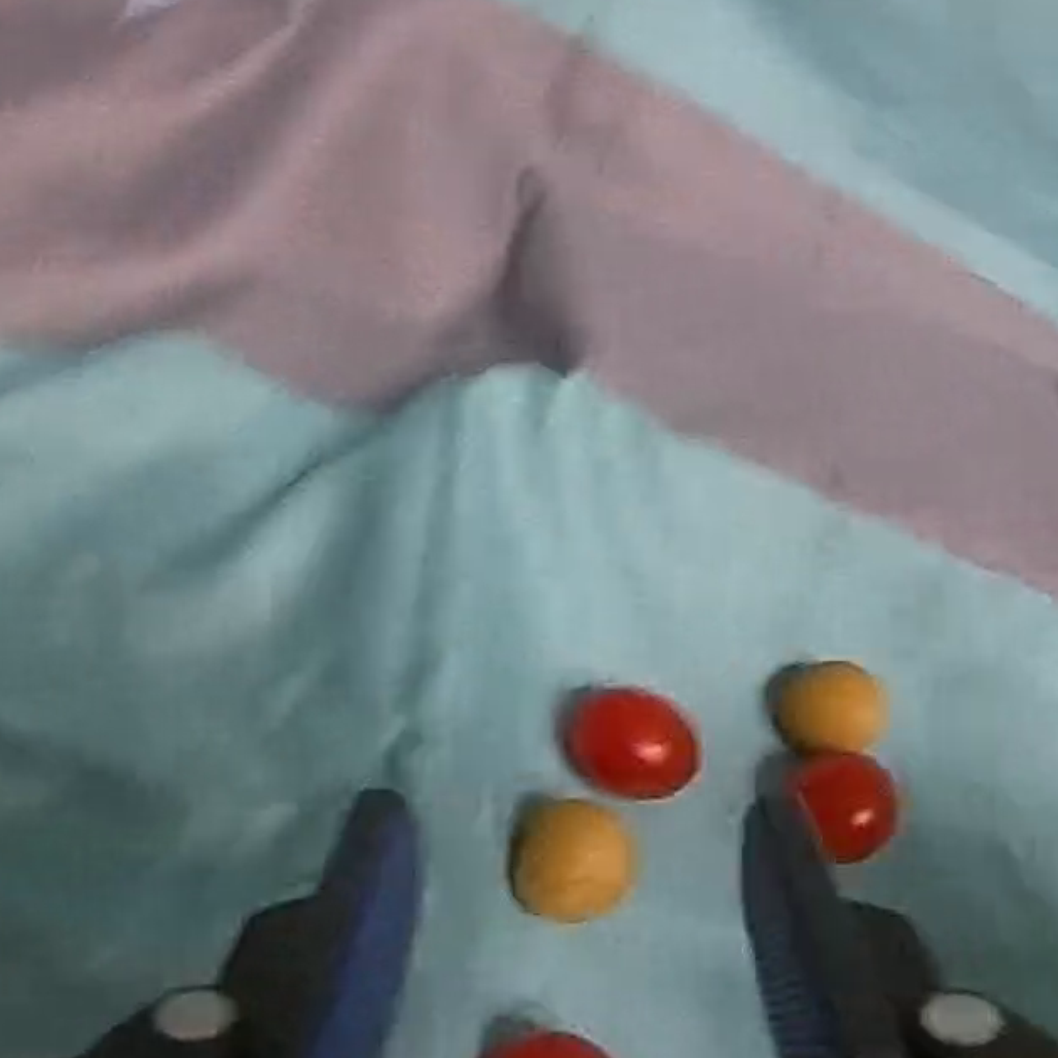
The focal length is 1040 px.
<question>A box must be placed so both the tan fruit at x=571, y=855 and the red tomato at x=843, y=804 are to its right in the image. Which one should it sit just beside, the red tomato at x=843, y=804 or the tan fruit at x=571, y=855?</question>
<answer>the tan fruit</answer>
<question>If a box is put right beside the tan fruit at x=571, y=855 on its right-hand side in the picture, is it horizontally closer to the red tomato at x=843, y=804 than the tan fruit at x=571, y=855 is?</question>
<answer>yes</answer>
